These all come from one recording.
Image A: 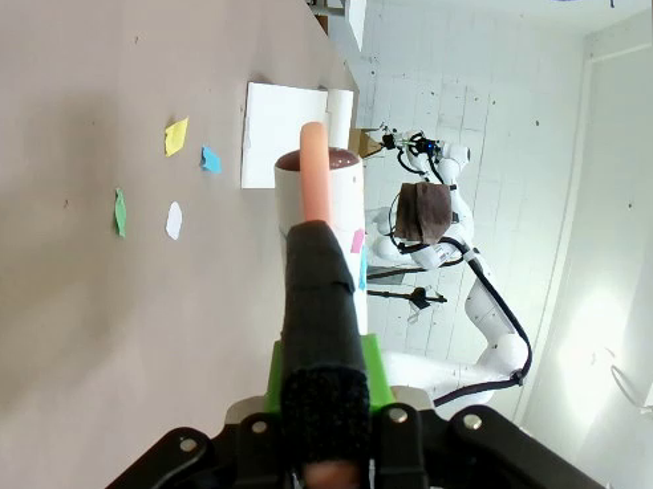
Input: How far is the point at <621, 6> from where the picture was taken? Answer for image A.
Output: It's 9.0 feet away.
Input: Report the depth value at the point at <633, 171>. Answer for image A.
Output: The depth is 9.4 feet.
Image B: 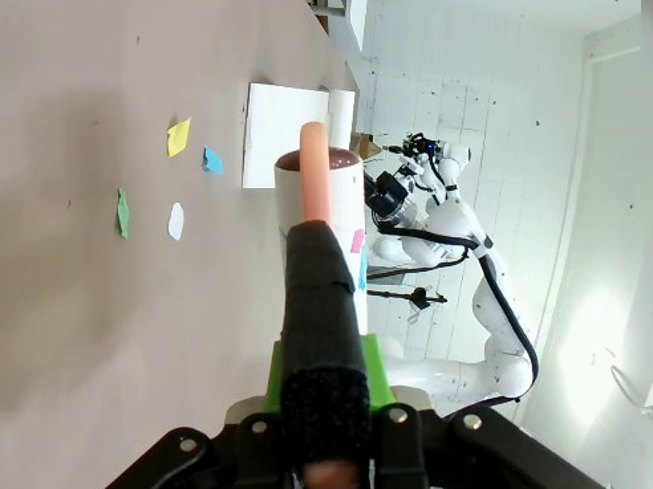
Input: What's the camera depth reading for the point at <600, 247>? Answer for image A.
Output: Roughly 10.7 feet from the viewpoint.
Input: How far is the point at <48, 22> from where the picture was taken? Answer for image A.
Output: Around 0.5 feet.
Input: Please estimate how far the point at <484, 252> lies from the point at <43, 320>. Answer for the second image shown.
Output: 3.1 feet or so.
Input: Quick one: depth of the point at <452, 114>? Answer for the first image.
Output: Its depth is about 13.1 feet.
